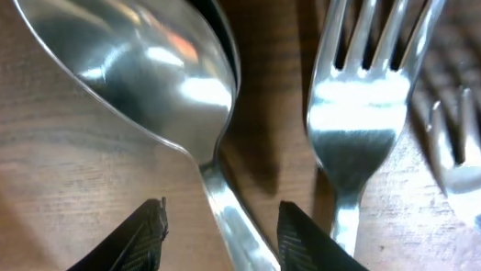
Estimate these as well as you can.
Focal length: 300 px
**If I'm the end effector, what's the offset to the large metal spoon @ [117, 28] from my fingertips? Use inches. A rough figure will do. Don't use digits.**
Left: one inch, up: two inches, forward: zero inches

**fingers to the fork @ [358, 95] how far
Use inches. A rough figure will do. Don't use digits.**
Two inches

